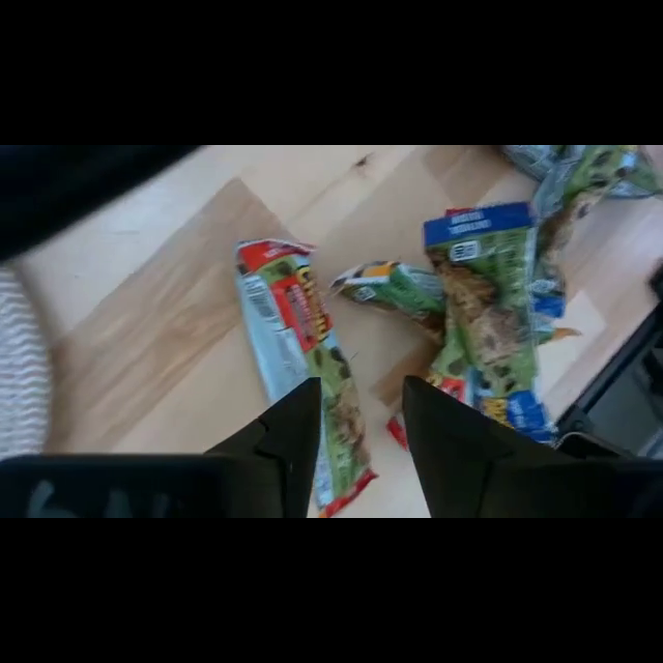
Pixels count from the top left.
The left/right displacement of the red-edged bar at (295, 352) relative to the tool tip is 2.6 centimetres to the left.
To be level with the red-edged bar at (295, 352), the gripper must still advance 3.5 centimetres.
